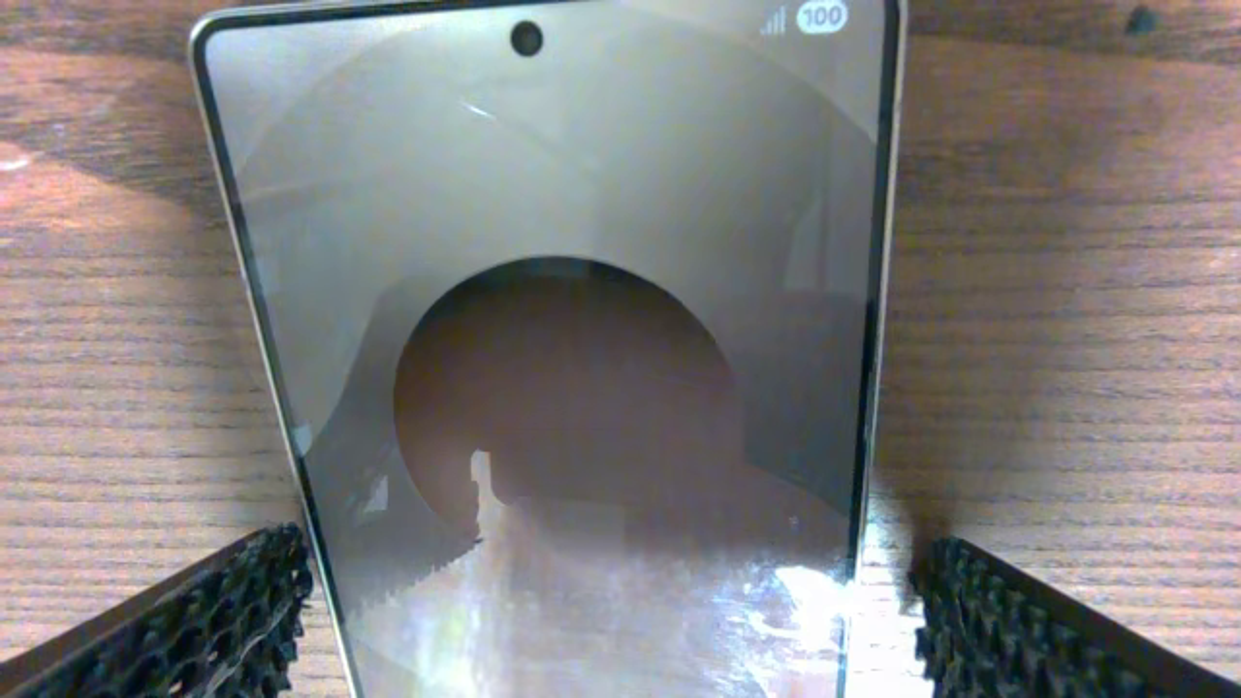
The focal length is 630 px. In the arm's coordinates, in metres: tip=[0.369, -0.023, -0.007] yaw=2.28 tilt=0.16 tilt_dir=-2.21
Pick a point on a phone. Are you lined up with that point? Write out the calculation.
Phone: pixel (580, 291)
Where the gripper would land: (619, 572)
Offset right in the image: about -0.005 m
Offset up in the image: about 0.044 m
Image right, in the arm's axes = (cos(yaw), sin(yaw)) = (cos(2.28), sin(2.28)) = (-0.651, 0.759)
Image up, in the arm's axes = (-sin(yaw), cos(yaw)) = (-0.759, -0.651)
Move = offset right * image right + offset up * image up = -0.005 * (-0.651, 0.759) + 0.044 * (-0.759, -0.651) = (-0.030, -0.032) m
New position = tip + move = (0.369, -0.023) + (-0.030, -0.032) = (0.339, -0.055) m
Length of the move = sqrt((-0.030)^2 + (-0.032)^2) = 0.044 m
Lined up (within 0.02 m)? 0.044 >= 0.02, so no
